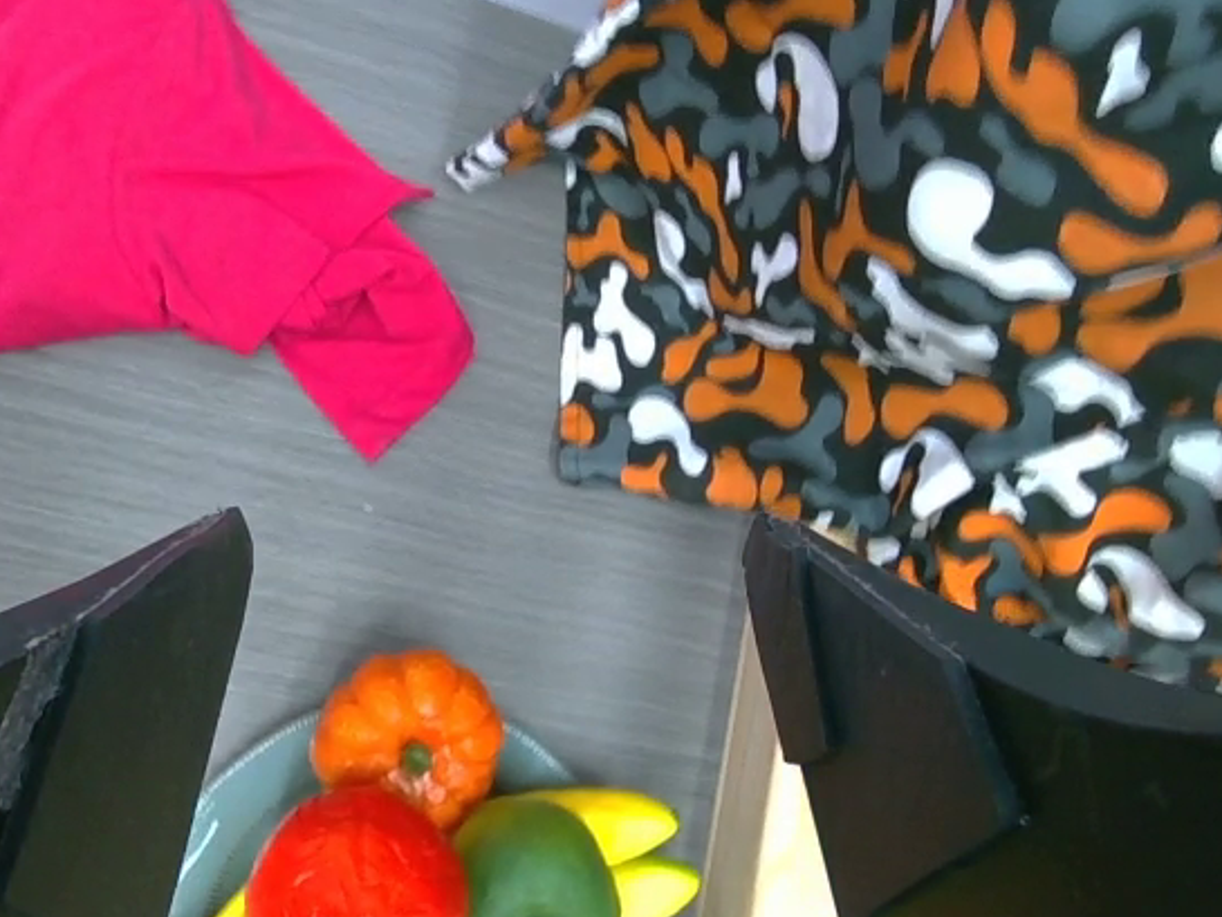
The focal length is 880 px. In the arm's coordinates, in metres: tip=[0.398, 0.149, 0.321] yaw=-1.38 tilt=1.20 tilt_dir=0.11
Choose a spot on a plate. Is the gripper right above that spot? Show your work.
Plate: at (234, 821)
Where the gripper would land: (380, 651)
Gap right in the picture ≈ -0.056 m
Gap up in the picture ≈ -0.073 m
Picture right, in the arm's axes = (cos(yaw), sin(yaw)) = (cos(-1.38), sin(-1.38)) = (0.190, -0.982)
Picture up, in the arm's axes = (-sin(yaw), cos(yaw)) = (0.982, 0.190)
Move = gap right * picture right + gap up * picture up = -0.056 * (0.190, -0.982) + (-0.073) * (0.982, 0.190) = (-0.082, 0.041) m
Target = tip + move = (0.398, 0.149) + (-0.082, 0.041) = (0.316, 0.190) m
Distance to move = sqrt((-0.082)^2 + 0.041^2) = 0.092 m
Lined up (within 0.02 m)? 0.092 >= 0.02, so no
